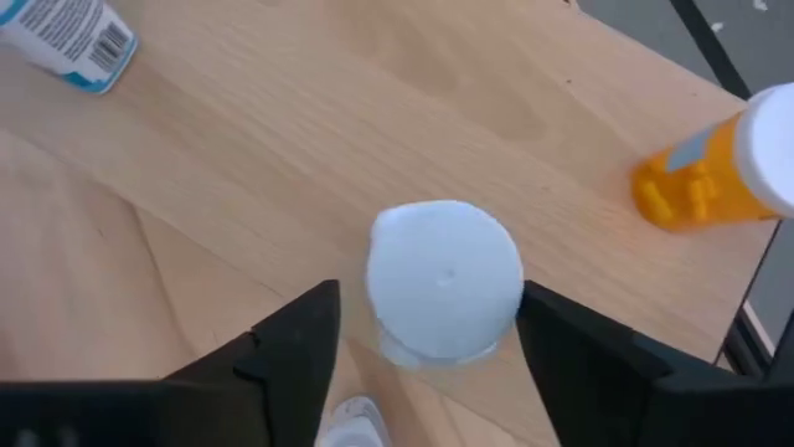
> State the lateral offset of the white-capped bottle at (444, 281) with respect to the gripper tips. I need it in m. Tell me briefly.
It comes to 0.002 meters right.
